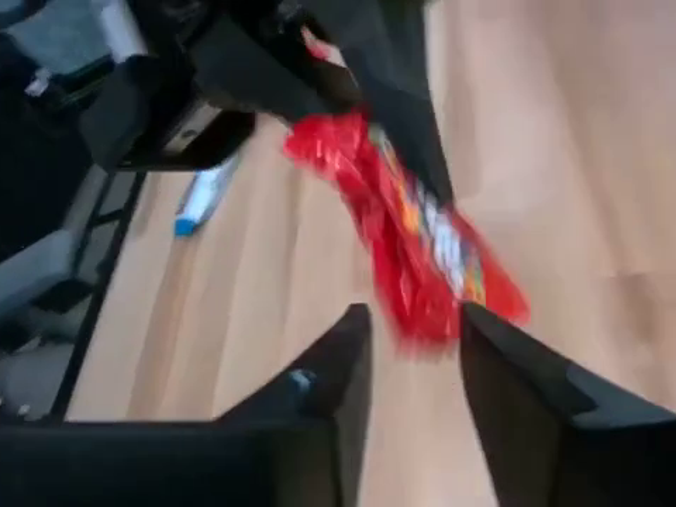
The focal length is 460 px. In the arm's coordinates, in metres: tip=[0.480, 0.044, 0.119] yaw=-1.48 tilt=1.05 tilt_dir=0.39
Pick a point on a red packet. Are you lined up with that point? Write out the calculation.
Red packet: pixel (438, 269)
Where the gripper would land if lowered vertically: (529, 435)
Gap right in the picture ≈ 0.003 m
Gap up in the picture ≈ 0.019 m
Picture right, in the arm's axes = (cos(yaw), sin(yaw)) = (cos(-1.48), sin(-1.48)) = (0.091, -0.996)
Picture up, in the arm's axes = (-sin(yaw), cos(yaw)) = (0.996, 0.091)
Move = gap right × picture right + gap up × picture up = 0.003 × (0.091, -0.996) + 0.019 × (0.996, 0.091) = (0.019, -0.001) m
New position = tip + move = (0.480, 0.044) + (0.019, -0.001) = (0.499, 0.043) m
Distance to move = √(0.019² + (-0.001)²) = 0.019 m
Lined up (within 0.02 m)? 0.019 < 0.02, so yes
